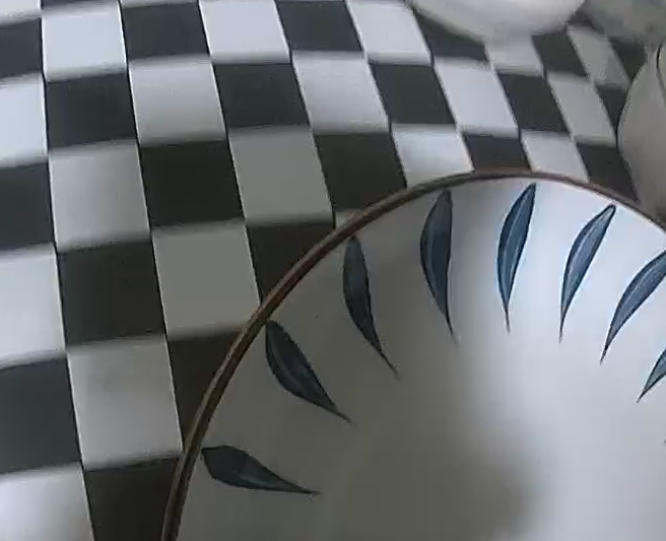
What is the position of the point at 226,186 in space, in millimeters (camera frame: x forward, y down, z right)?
(258, -36, -43)

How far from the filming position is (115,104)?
0.26 meters

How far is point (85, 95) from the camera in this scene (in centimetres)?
25.4

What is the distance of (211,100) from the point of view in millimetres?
270

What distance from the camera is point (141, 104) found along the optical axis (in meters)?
0.26

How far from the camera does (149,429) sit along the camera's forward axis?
0.21m

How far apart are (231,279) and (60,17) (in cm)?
16.0

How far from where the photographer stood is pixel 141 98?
0.856 feet

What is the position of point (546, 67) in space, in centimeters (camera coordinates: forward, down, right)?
(35.0, -12.8, 13.2)

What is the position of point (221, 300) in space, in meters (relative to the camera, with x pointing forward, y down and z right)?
(0.240, 0.012, -0.043)

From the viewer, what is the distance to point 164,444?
21.5 centimetres

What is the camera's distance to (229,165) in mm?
261

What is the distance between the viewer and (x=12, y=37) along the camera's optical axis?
25.5 cm
